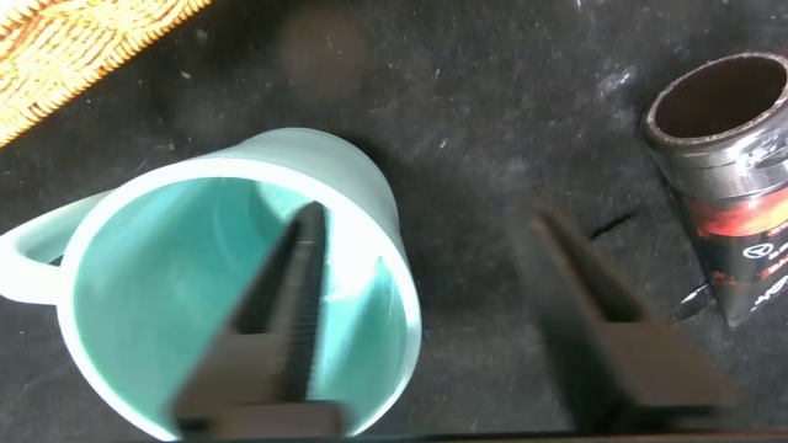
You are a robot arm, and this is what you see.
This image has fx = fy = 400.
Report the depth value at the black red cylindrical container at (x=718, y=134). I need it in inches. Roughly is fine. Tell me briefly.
About 5 in from the camera.
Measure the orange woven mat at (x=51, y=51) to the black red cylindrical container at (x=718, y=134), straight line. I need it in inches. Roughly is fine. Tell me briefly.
Close to 8 in.
